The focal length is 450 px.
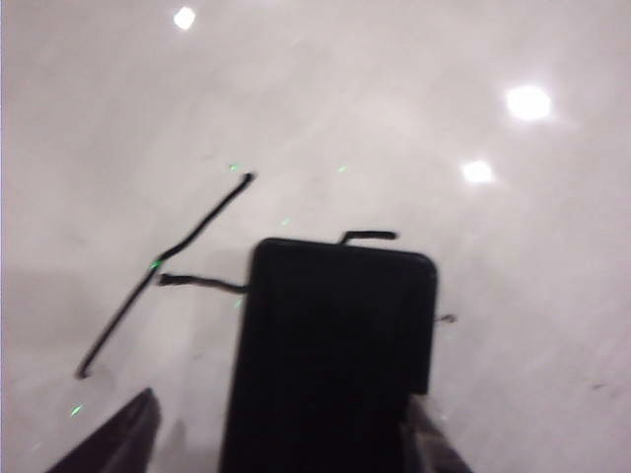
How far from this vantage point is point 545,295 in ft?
0.425

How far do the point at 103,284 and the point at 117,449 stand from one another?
88mm

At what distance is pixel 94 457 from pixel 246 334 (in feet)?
0.196

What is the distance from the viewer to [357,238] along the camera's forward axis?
14.0cm

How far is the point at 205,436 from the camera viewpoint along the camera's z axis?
0.145m

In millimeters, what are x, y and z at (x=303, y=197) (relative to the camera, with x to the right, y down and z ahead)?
(-6, -12, 144)

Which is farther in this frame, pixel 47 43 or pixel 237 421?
pixel 47 43

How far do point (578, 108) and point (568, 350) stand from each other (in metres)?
0.070

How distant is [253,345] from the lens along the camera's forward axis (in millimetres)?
132

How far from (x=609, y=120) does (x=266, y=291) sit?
111 millimetres

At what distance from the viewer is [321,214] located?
0.469 feet

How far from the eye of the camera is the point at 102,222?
0.157 meters

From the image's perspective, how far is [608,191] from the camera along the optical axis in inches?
5.05

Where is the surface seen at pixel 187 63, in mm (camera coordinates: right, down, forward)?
(-46, -59, 155)

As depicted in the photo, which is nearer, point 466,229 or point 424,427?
point 424,427

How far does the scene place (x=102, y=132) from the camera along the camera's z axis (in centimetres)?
15.9

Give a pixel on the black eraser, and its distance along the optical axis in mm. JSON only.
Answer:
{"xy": [330, 356], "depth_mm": 128}

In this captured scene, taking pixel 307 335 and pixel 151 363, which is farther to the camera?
pixel 151 363
